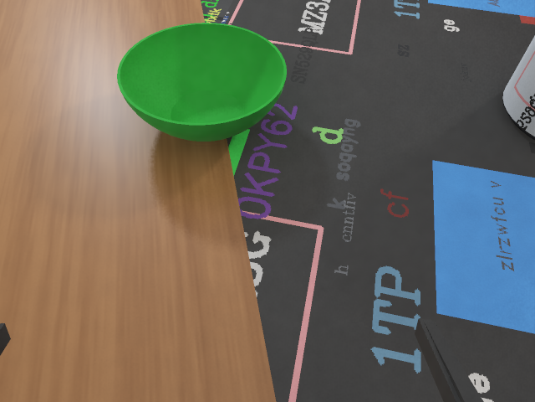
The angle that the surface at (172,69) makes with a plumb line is 41°.
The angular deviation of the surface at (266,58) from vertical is 23°.
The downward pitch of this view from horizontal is 52°.
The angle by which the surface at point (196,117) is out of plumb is 90°.
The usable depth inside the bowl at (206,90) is 3.2 cm.
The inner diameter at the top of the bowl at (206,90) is 8.8 cm.
